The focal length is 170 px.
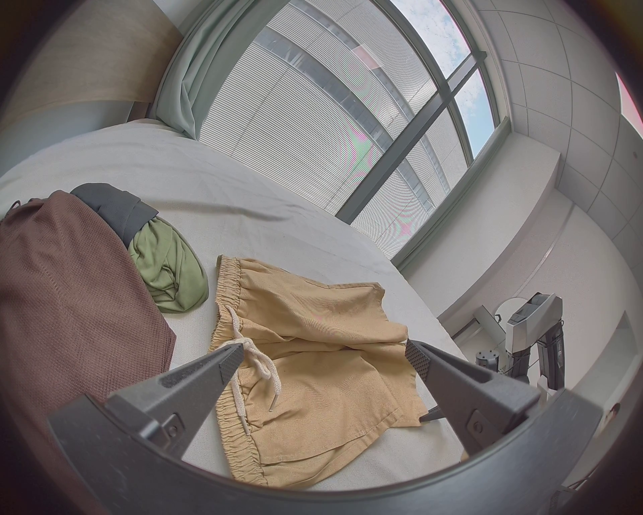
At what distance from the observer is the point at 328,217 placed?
1.17 m

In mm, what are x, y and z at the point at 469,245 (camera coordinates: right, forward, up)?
(1657, 1559, 143)

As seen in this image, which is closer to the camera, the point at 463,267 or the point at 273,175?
the point at 273,175

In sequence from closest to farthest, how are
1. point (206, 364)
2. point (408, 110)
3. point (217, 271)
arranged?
point (206, 364) → point (217, 271) → point (408, 110)

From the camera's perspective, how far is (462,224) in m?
1.64

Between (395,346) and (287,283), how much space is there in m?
0.26

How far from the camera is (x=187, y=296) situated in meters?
0.18

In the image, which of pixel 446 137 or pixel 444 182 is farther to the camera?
pixel 444 182

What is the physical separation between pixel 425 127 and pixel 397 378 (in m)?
1.74

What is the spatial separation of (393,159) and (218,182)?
1.34m

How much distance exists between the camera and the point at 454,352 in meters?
0.72

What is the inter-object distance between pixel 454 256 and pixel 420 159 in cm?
112.4

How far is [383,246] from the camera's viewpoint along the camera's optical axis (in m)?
1.90

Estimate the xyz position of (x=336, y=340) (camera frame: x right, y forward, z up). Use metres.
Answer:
(0.024, 0.241, -0.121)

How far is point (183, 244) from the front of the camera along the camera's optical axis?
0.21 m

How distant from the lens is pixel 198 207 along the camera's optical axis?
33.1 centimetres

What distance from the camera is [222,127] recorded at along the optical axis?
2.526 feet

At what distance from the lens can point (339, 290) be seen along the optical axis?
42.9 cm

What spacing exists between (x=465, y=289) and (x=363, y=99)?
6.569 ft

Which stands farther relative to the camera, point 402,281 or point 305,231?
point 402,281

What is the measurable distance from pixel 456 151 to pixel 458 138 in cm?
15.3

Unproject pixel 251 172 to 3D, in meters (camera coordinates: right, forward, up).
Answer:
(-0.381, 0.852, 0.471)

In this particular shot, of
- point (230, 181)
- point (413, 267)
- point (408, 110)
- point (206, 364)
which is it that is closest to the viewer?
point (206, 364)
